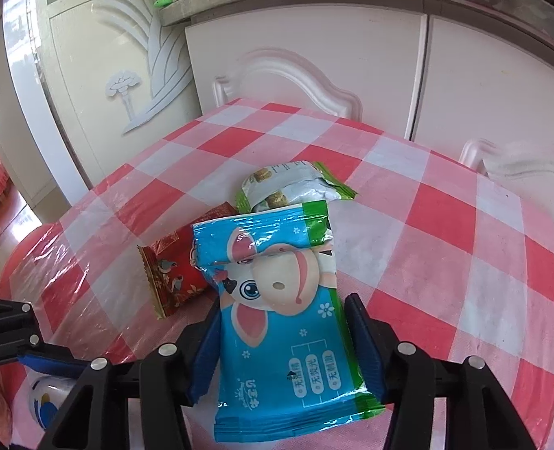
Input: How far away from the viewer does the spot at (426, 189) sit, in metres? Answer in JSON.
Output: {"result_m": 0.177}
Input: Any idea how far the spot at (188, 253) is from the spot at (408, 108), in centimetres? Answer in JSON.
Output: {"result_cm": 24.7}
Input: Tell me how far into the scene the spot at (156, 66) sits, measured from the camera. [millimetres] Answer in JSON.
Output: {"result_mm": 397}
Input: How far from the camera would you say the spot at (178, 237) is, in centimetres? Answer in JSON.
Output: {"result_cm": 14.4}
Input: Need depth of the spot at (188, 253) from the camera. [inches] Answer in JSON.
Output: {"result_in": 5.5}
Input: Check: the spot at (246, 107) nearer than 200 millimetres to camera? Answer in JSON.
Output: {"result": false}
